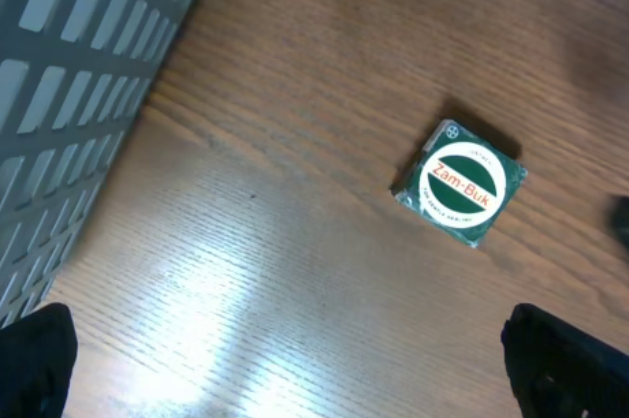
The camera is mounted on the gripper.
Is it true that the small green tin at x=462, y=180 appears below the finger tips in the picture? No.
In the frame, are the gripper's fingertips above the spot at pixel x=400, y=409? Yes.
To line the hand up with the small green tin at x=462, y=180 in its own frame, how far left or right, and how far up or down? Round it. You'd move 5 inches to the right and 2 inches down.
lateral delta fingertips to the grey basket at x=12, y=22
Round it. Approximately 3 inches to the left.
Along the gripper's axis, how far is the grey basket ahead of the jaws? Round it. Roughly 2 inches ahead of the tips.
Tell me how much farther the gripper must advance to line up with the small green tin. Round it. Still 7 inches.
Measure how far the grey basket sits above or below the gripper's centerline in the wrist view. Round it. 2 inches up in the tool frame.
